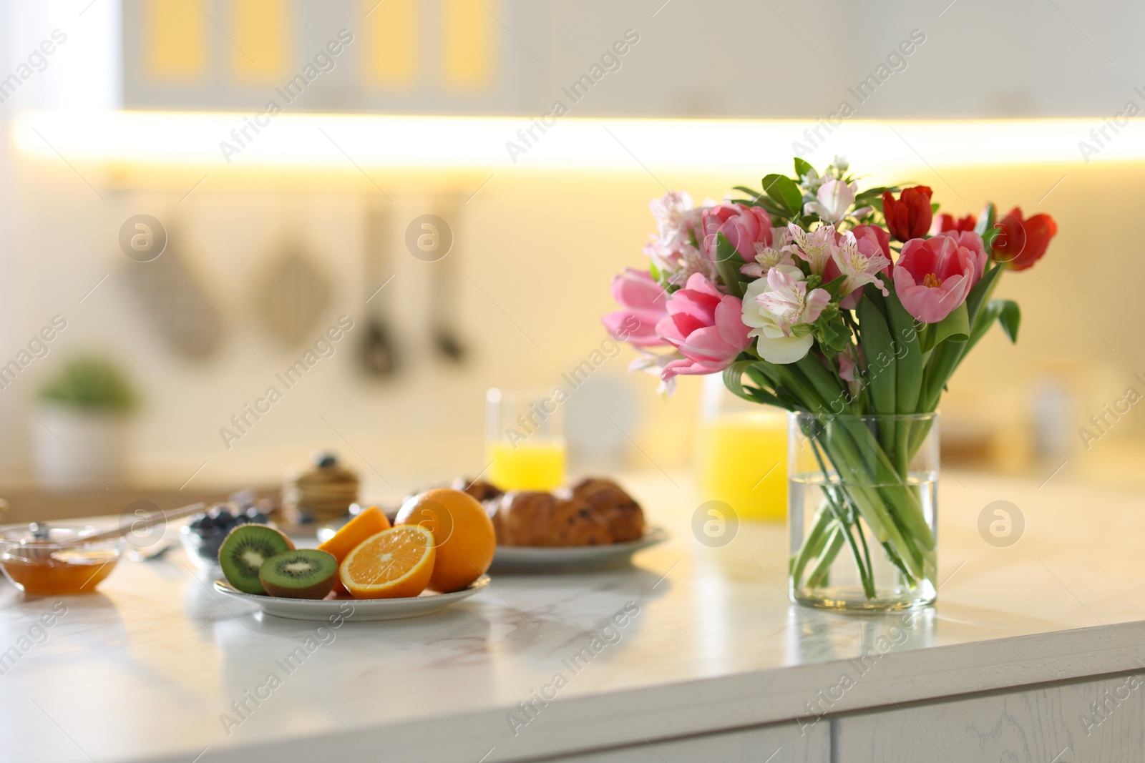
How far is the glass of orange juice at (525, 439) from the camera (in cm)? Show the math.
Edge pixels: (525, 390), (525, 489)
Real span ≈ 9.5 cm
Span in pixels = 489 - 390 = 99 px
Focal length ≈ 2460 px
Depth = focal length · real span / span in pixels = 2460 · 9.5 / 99 = 236.1 cm
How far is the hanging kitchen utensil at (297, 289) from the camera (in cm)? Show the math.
Edge pixels: (320, 268), (266, 327)
Real span ≈ 13.4 cm
Span in pixels = √((320 - 266)² + (327 - 268)²) = 80 px
Depth = focal length · real span / span in pixels = 2460 · 13.4 / 80 = 412.1 cm
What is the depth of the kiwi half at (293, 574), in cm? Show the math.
Edge pixels: (258, 572), (337, 575)
Real span ≈ 5.8 cm
Span in pixels = √((337 - 258)² + (575 - 572)²) = 79 px
Depth = focal length · real span / span in pixels = 2460 · 5.8 / 79 = 180.6 cm
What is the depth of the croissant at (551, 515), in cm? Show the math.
Edge pixels: (492, 521), (604, 522)
Real span ≈ 9.2 cm
Span in pixels = √((604 - 492)² + (522 - 521)²) = 112 px
Depth = focal length · real span / span in pixels = 2460 · 9.2 / 112 = 202.1 cm
